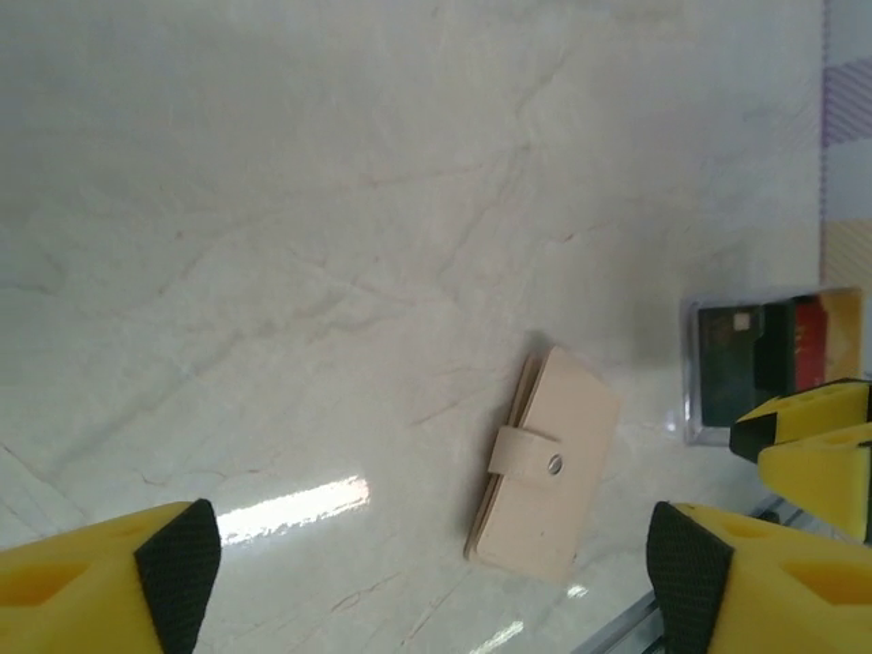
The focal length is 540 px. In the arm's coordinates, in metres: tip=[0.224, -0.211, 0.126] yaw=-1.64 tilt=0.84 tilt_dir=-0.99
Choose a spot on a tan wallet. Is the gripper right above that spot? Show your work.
Tan wallet: pixel (555, 439)
Going straight down, the gripper lands at: (212, 442)
Gap right in the image ≈ 0.160 m
Gap up in the image ≈ -0.018 m
Image right, in the arm's axes = (cos(yaw), sin(yaw)) = (cos(-1.64), sin(-1.64)) = (-0.069, -0.998)
Image up, in the arm's axes = (-sin(yaw), cos(yaw)) = (0.998, -0.069)
Move = gap right × image right + gap up × image up = 0.160 × (-0.069, -0.998) + (-0.018) × (0.998, -0.069) = (-0.029, -0.158) m
Target = tip + move = (0.224, -0.211) + (-0.029, -0.158) = (0.195, -0.369) m
Length of the move = √((-0.029)² + (-0.158)²) = 0.161 m
Lined up (within 0.02 m)? 0.161 ≥ 0.02, so no
